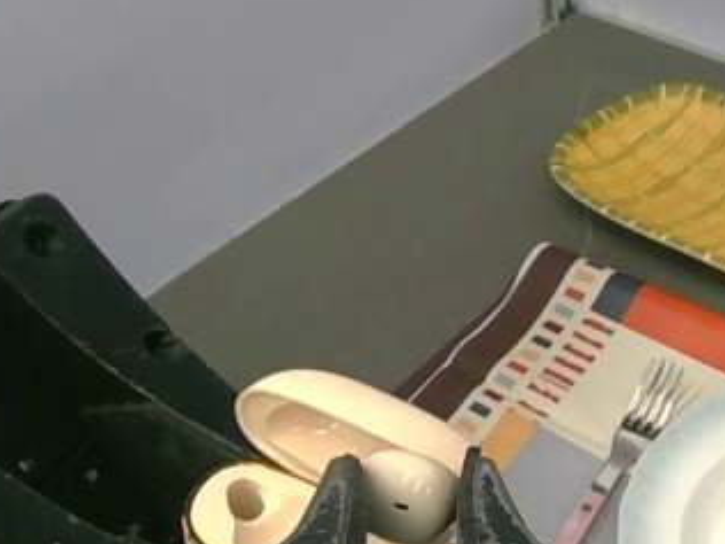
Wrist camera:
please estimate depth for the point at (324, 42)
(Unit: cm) 78.1
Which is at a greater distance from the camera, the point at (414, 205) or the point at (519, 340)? point at (414, 205)
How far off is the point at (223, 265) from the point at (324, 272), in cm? 8.5
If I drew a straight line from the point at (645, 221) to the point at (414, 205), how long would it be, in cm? 18.6
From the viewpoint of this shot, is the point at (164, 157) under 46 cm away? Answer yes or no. no
